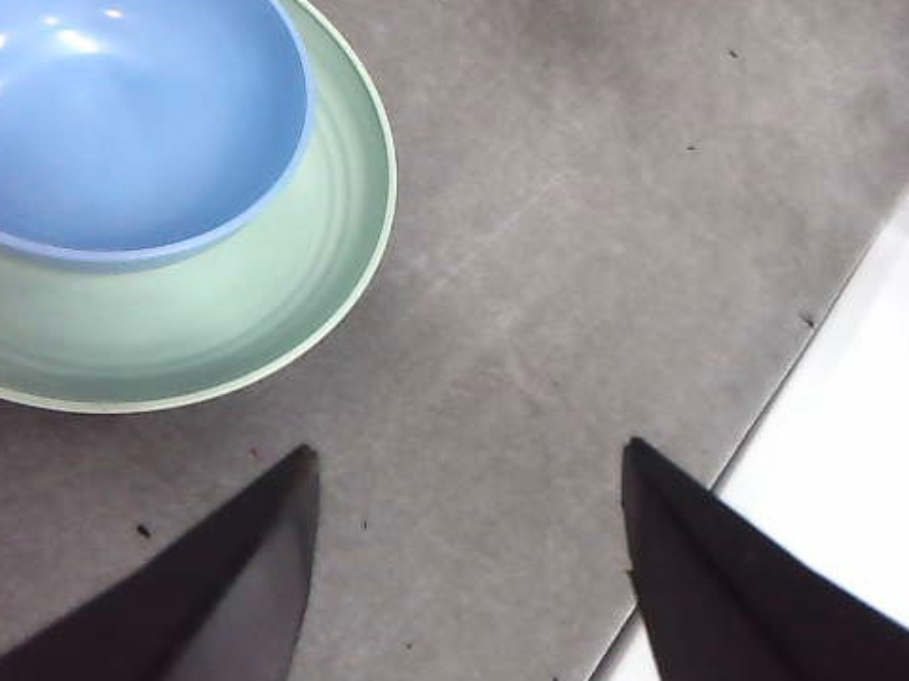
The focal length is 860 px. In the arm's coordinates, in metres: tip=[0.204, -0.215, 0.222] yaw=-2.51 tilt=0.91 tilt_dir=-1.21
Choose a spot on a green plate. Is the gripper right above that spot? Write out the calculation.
Green plate: pixel (14, 327)
Spot straight below the gripper: (283, 628)
Gap right in the picture ~ -0.098 m
Gap up in the picture ~ 0.084 m
Picture right, in the arm's axes = (cos(yaw), sin(yaw)) = (cos(-2.51), sin(-2.51)) = (-0.807, -0.590)
Picture up, in the arm's axes = (-sin(yaw), cos(yaw)) = (0.590, -0.807)
Move = gap right * picture right + gap up * picture up = -0.098 * (-0.807, -0.590) + 0.084 * (0.590, -0.807) = (0.129, -0.010) m
Goal = tip + move = (0.204, -0.215) + (0.129, -0.010) = (0.333, -0.225) m
Length of the move = sqrt(0.129**2 + (-0.010)**2) = 0.129 m
Lined up (within 0.02 m)? 0.129 >= 0.02, so no
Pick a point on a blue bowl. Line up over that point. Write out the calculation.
Blue bowl: pixel (82, 80)
Spot straight below the gripper: (283, 628)
Gap right in the picture ~ -0.096 m
Gap up in the picture ~ 0.179 m
Picture right, in the arm's axes = (cos(yaw), sin(yaw)) = (cos(-2.51), sin(-2.51)) = (-0.807, -0.590)
Picture up, in the arm's axes = (-sin(yaw), cos(yaw)) = (0.590, -0.807)
Move = gap right * picture right + gap up * picture up = -0.096 * (-0.807, -0.590) + 0.179 * (0.590, -0.807) = (0.183, -0.088) m
Goal = tip + move = (0.204, -0.215) + (0.183, -0.088) = (0.387, -0.303) m
Length of the move = sqrt(0.183**2 + (-0.088)**2) = 0.203 m
Lined up before moving (within 0.02 m)? 0.203 >= 0.02, so no
